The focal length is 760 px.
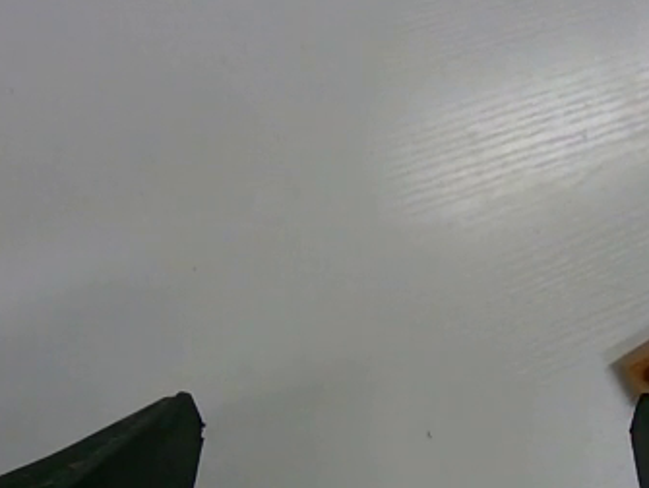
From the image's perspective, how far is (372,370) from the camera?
357mm

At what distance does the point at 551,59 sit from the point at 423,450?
196 millimetres

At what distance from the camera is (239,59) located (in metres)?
0.355

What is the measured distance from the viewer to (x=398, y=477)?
358 millimetres

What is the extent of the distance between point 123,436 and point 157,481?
1.3 cm

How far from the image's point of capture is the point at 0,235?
0.356 meters

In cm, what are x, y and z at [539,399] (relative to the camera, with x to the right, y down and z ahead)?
(10.5, 7.6, 35.8)

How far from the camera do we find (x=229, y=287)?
35.6cm

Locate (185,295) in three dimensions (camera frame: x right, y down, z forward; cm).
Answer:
(-6.2, 2.4, 35.6)

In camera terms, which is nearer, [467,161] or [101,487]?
[101,487]

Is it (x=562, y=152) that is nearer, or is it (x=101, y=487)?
(x=101, y=487)

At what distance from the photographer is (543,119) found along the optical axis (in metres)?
0.356

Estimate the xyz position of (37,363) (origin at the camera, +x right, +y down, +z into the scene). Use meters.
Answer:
(-0.126, 0.054, 0.357)

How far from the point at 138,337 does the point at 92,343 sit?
0.020m

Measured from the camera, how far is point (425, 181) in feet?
1.169

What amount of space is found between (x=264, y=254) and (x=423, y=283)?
0.074m

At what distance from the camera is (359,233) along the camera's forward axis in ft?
1.169

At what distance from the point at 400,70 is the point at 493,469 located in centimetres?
19.5

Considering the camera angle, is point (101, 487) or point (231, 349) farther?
point (231, 349)

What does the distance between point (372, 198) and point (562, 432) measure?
148mm

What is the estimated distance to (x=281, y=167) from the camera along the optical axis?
356 millimetres
